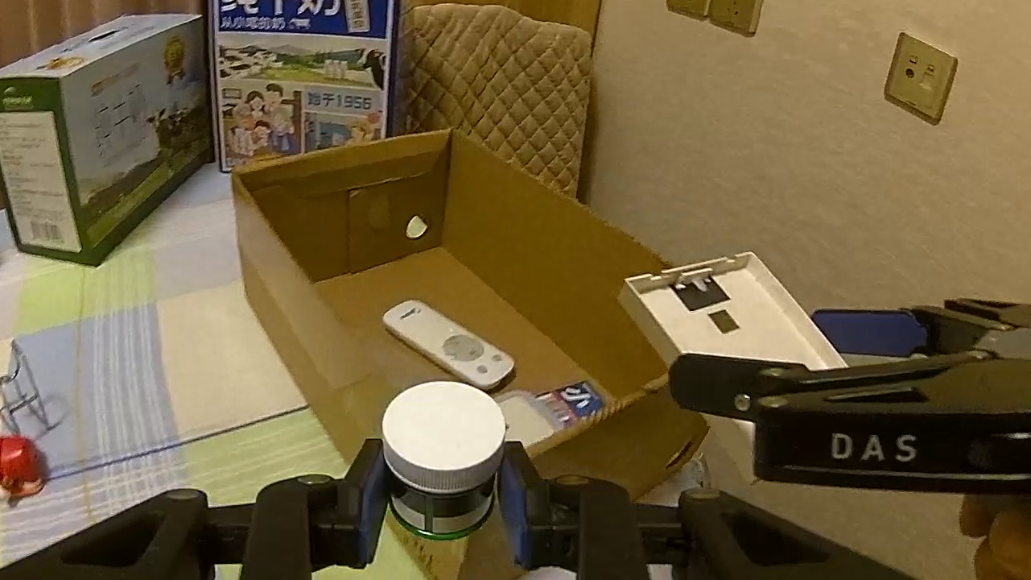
(1) Left or right: which way does the white remote travel to reach the cardboard box at pixel column 97, row 123 in this shot?
Solution: left
(2) quick one: does the cardboard box at pixel column 97, row 123 move right or left to get to the white lid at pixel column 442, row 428?
Solution: right
(3) Which way does the white lid need to move relative to the camera to reach the white remote, farther or closer?
Solution: farther
(4) The cardboard box at pixel column 97, row 123: which way does the blue milk carton at pixel column 307, row 29 have to move to get there, right or left?
Solution: left
(5) So the gripper opens to 15 millimetres. Is the white lid too wide for it? True or false?
Solution: True
(6) Quick one: is the cardboard box at pixel column 97, row 123 closer to the lens than the white lid, or farther?
Solution: farther
(7) Determine whether the white lid is down or up from the cardboard box at pixel column 97, row 123 in the image.
Solution: down
